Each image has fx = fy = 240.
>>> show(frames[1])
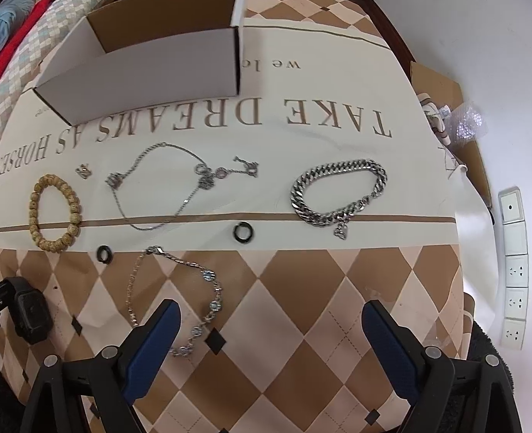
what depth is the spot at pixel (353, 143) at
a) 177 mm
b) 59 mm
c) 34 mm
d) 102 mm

a) 177 mm

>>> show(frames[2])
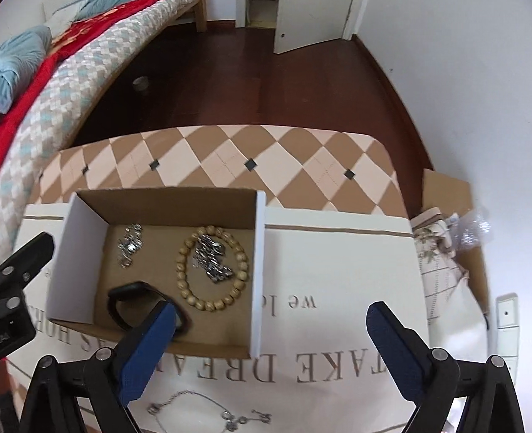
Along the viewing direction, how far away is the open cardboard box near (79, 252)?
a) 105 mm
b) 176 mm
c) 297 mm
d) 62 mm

b) 176 mm

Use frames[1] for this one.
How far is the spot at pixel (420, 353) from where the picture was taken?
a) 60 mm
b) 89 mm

a) 60 mm

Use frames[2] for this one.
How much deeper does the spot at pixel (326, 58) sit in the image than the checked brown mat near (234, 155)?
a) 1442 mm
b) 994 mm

b) 994 mm

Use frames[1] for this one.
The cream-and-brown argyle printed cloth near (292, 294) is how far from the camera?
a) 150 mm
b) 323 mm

a) 150 mm

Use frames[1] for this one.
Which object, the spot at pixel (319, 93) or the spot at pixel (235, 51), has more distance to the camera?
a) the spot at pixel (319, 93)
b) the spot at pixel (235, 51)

a) the spot at pixel (319, 93)

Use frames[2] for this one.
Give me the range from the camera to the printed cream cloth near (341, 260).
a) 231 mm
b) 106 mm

a) 231 mm

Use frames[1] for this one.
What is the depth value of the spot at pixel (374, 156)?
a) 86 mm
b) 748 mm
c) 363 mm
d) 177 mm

d) 177 mm

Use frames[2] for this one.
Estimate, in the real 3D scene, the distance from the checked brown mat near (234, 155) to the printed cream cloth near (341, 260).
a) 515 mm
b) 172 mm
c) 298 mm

b) 172 mm

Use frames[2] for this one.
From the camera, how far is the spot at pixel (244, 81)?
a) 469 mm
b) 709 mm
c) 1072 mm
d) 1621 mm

c) 1072 mm

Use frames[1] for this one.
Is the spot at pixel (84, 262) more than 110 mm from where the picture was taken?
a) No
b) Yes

b) Yes

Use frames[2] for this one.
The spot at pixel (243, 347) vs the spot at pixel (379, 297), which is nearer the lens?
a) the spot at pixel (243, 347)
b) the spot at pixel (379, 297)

a) the spot at pixel (243, 347)

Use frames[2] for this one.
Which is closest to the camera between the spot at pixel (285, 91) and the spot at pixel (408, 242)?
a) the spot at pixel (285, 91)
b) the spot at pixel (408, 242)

b) the spot at pixel (408, 242)

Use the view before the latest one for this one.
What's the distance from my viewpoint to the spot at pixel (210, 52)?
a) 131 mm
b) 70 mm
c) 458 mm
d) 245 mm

a) 131 mm

